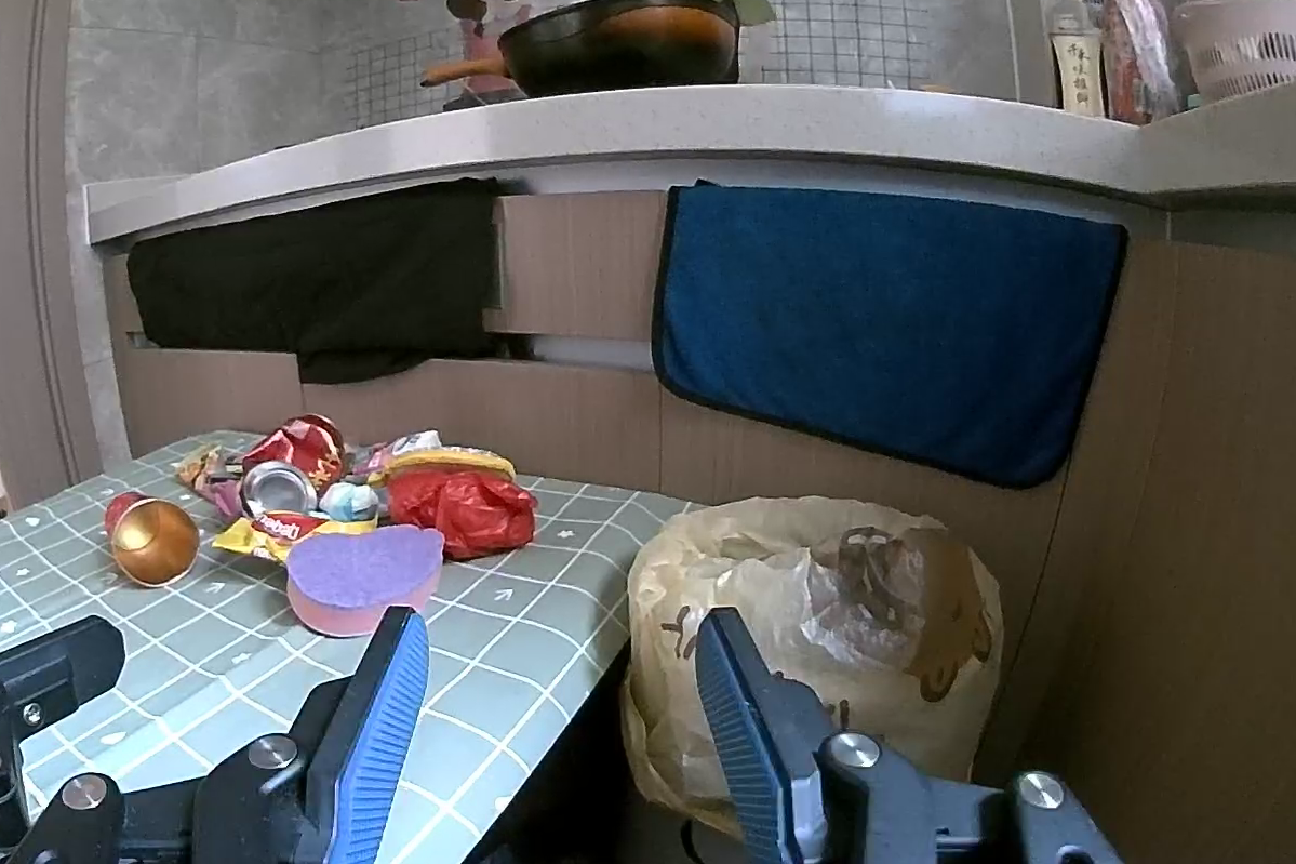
**Question:** Suppose a camera move to centre the blue towel at pixel (938, 333) is too small. Which side of centre will the blue towel at pixel (938, 333) still be on, left or right?
a: left
b: right
**Answer:** b

**Question:** Is the blue towel at pixel (938, 333) less likely than the red plastic bag at pixel (482, 514) to fit entirely within the robot hand?
a: no
b: yes
**Answer:** b

**Question:** If this photo were placed immediately to the right of another photo, would the blue towel at pixel (938, 333) be closer to the join than to this photo's outer edge?
a: no
b: yes
**Answer:** a

**Question:** Suppose the length of the blue towel at pixel (938, 333) minus the length of the red plastic bag at pixel (482, 514) came out above zero. Must something have gone wrong?
a: yes
b: no
**Answer:** b

